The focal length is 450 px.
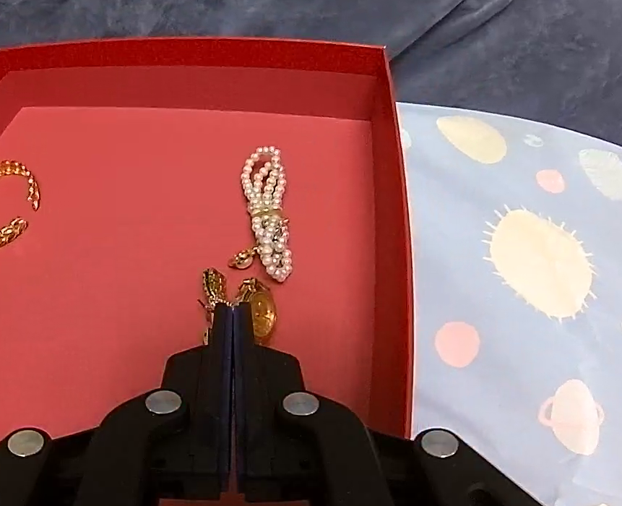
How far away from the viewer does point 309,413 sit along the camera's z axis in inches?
3.14

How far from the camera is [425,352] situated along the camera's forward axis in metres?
0.176

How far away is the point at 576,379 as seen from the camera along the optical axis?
17.0 cm

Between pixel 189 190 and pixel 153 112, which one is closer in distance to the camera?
pixel 189 190

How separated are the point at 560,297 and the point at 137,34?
69.6cm

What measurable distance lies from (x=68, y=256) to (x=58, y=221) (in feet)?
0.080

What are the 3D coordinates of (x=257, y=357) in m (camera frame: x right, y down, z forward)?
(-0.012, 0.024, 0.100)

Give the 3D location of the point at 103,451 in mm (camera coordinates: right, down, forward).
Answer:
(-32, 34, 63)

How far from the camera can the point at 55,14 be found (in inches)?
23.42

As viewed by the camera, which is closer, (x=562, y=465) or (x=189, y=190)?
(x=562, y=465)

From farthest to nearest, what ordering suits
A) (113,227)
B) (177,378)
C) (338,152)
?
1. (338,152)
2. (113,227)
3. (177,378)

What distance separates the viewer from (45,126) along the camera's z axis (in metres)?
0.233

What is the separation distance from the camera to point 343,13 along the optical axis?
58.4 cm

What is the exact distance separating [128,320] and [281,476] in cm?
12.4

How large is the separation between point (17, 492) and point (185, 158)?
0.196 meters

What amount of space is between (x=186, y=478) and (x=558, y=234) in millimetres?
221

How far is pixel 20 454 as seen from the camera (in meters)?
0.058

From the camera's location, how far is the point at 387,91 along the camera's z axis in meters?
0.190

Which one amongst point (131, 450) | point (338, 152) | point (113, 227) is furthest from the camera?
point (338, 152)

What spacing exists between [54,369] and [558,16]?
2.486 ft

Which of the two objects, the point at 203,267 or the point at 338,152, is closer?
the point at 203,267

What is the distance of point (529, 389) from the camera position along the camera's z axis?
0.548 feet

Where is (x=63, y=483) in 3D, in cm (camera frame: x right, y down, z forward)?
(-4.0, 4.2, 6.1)
